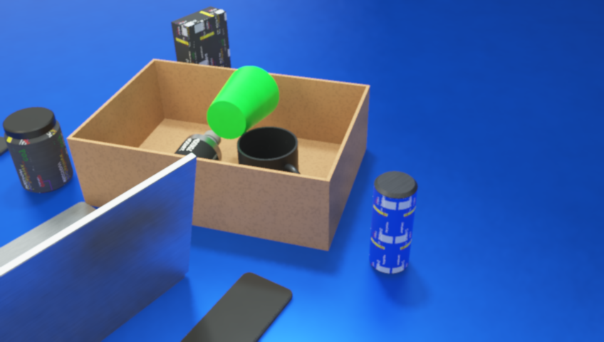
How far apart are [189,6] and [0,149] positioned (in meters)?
0.702

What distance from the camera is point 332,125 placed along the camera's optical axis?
1.025m

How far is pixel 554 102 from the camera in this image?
1.152 meters

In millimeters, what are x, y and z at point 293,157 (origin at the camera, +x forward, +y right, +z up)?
(858, -13, 19)

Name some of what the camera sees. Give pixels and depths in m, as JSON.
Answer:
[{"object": "cup", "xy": [243, 102], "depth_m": 0.868}]

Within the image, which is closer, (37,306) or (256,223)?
(37,306)

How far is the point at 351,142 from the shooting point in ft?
2.892

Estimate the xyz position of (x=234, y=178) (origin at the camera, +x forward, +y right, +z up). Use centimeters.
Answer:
(80.9, -8.9, -1.0)

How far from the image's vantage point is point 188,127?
1.095 metres

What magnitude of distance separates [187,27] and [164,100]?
15.4 centimetres

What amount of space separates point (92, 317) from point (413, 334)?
1.205 ft

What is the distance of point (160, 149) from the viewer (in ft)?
3.411

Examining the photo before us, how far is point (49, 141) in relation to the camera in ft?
2.978

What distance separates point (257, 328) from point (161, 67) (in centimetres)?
53.1

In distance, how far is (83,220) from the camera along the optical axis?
56.6 centimetres

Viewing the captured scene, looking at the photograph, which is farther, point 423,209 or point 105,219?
point 423,209

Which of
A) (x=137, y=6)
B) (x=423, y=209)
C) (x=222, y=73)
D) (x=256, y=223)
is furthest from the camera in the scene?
(x=137, y=6)

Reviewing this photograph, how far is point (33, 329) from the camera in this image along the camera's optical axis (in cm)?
59.5
